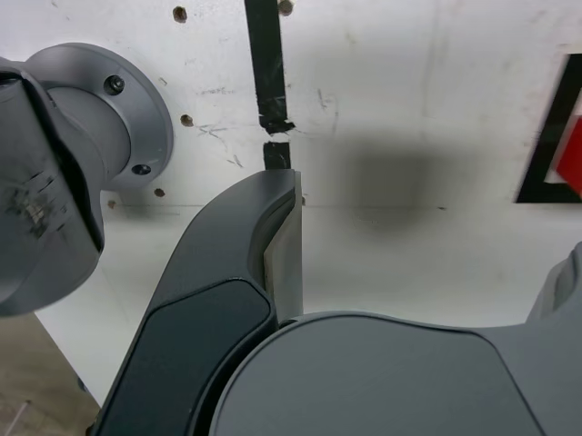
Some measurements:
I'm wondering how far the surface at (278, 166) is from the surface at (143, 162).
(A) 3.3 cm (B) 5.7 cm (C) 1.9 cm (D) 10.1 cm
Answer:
D
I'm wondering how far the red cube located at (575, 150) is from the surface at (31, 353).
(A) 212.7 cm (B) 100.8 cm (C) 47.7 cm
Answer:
A
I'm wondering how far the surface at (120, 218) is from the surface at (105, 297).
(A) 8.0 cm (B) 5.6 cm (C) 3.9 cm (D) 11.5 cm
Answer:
D
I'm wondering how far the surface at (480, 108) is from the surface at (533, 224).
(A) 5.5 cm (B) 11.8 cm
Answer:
B
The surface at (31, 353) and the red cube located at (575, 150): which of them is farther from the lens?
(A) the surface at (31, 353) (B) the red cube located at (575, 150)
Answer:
A
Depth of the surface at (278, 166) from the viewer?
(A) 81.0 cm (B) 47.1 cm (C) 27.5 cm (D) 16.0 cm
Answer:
C
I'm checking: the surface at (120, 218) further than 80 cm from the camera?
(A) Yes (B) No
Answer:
B
